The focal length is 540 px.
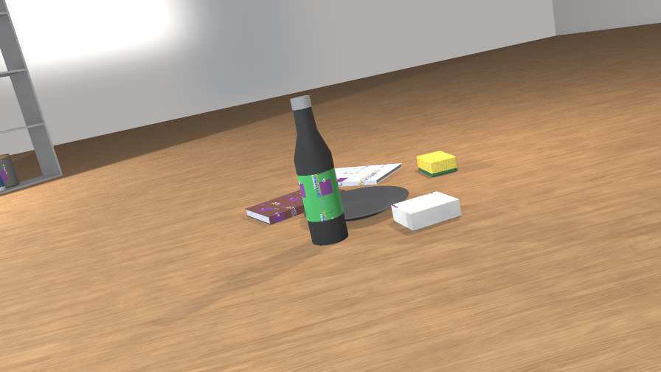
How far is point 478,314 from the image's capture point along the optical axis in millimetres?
552

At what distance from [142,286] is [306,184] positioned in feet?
0.986

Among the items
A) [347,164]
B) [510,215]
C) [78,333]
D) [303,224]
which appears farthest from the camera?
[347,164]

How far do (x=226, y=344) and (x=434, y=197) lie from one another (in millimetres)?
428

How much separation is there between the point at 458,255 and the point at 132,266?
22.45 inches

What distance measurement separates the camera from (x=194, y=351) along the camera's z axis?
601 mm

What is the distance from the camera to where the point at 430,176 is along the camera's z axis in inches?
44.41

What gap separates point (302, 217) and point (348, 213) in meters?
0.102

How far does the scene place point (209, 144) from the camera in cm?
254.9

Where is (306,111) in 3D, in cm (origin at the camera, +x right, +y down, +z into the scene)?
(-3.6, -11.2, 81.7)

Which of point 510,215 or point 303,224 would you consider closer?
point 510,215

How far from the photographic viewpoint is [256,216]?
108.3 centimetres

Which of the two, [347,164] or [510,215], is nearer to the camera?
[510,215]

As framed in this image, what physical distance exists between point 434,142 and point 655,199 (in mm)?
756

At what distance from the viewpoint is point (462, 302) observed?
0.583 metres

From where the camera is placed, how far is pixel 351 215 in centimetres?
96.0

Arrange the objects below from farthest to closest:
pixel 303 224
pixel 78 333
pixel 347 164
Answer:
pixel 347 164, pixel 303 224, pixel 78 333

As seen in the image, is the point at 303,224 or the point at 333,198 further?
the point at 303,224

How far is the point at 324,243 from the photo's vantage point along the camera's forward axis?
850 mm

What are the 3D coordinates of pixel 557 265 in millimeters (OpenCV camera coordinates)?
(260, 91, 622)

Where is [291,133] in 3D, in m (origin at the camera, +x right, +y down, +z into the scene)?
(-0.165, -0.225, 2.315)

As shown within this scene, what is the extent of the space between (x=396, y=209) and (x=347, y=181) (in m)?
0.332

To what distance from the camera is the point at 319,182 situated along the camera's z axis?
0.826m
